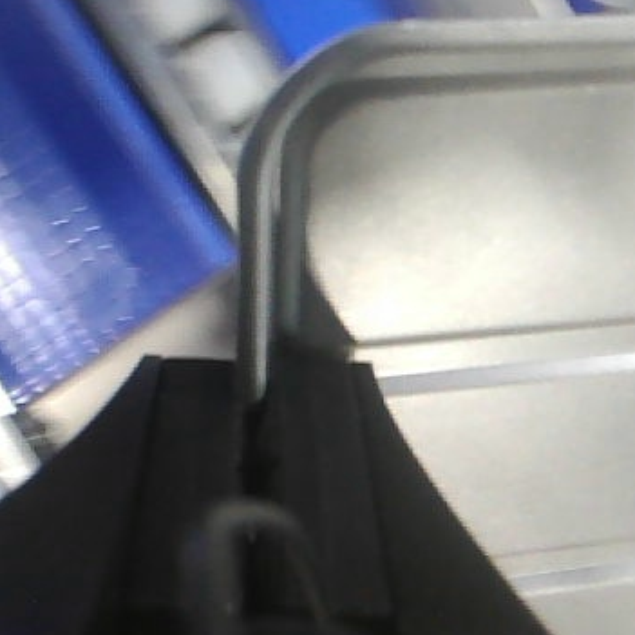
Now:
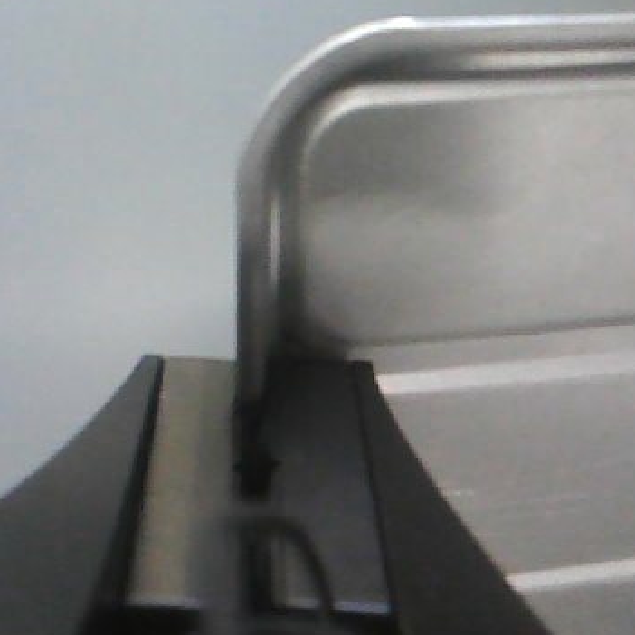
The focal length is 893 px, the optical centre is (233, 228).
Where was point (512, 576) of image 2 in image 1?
[510, 573]
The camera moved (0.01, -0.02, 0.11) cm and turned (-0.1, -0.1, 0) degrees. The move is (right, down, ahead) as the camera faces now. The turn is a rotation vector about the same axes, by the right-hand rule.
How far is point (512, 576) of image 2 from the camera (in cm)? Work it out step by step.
In image 1: (510, 573)
Lens distortion: small
Corrected for the turn = (510, 573) rotated by (0.1, 0.1, 0) degrees = (512, 571)
Disparity in y = 571 − 576 = -5 px, too small to triangulate
Depth ≈ 15.5 cm
